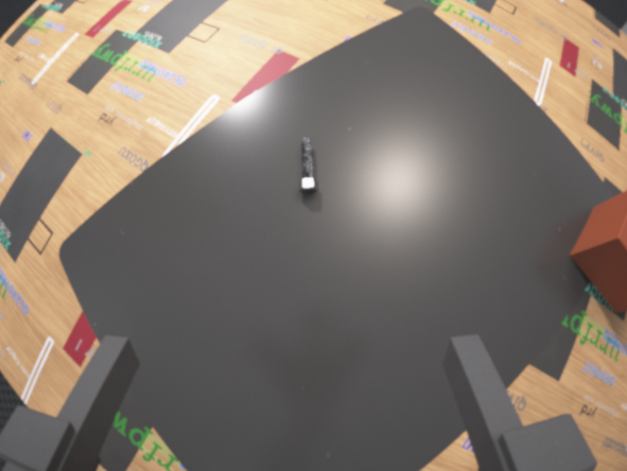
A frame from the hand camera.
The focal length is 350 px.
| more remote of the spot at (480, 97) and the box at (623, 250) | The spot at (480, 97). |
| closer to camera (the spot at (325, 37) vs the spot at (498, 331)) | The spot at (498, 331). |
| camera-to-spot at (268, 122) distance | 0.26 m. |
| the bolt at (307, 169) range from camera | 0.24 m. |
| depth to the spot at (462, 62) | 0.28 m. |
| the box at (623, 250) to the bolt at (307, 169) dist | 0.24 m. |
